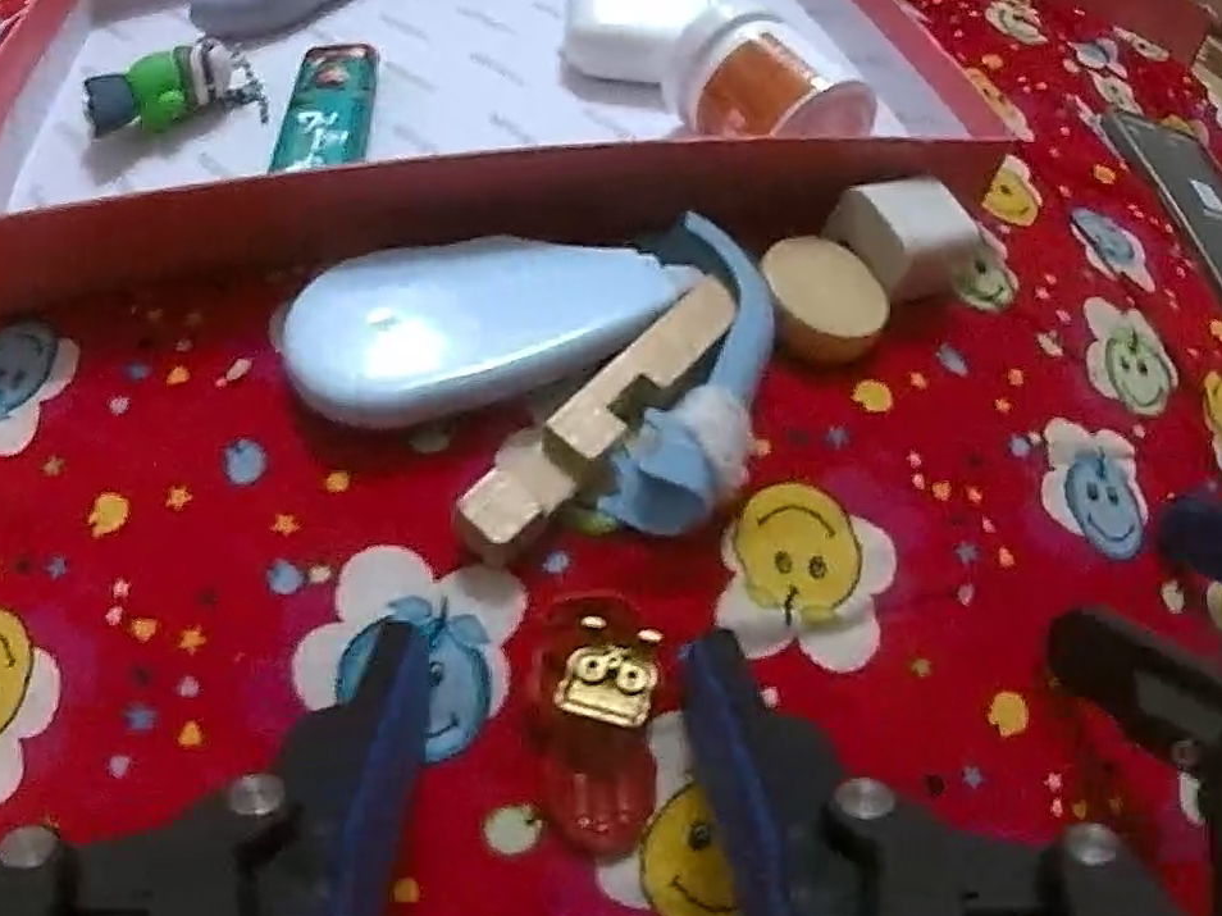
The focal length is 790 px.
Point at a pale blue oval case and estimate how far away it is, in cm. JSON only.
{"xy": [456, 333], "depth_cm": 14.4}
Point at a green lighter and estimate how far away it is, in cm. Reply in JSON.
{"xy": [324, 105], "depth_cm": 18.6}
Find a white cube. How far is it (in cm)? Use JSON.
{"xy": [904, 237], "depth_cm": 16.0}
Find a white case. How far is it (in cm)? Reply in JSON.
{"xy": [629, 19], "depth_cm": 20.0}
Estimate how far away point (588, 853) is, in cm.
11.0
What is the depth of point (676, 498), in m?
0.131
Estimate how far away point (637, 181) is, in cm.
16.3
